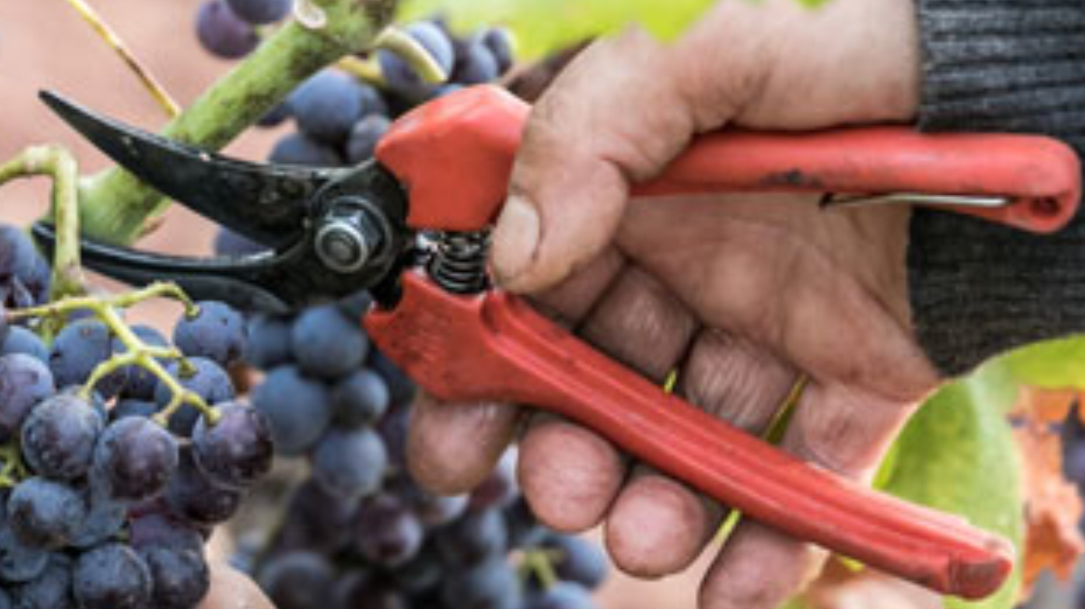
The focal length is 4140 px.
What is the maximum extent of the pruning shears at [544, 358]? No need to be exact. approx. 8 inches
wondering how long the red handle of shears at [736, 162] is
No need to be exact. approx. 5 inches
Is the pruning shears at [544, 358]'s width bigger than 1 inch? yep
Checking: how far is the red handle of shears at [736, 162] from my camera right now? No need to be exact. approx. 32 inches
distance from the pruning shears at [544, 358] to the red handle of shears at [736, 162]? No need to be exact. approx. 2 inches
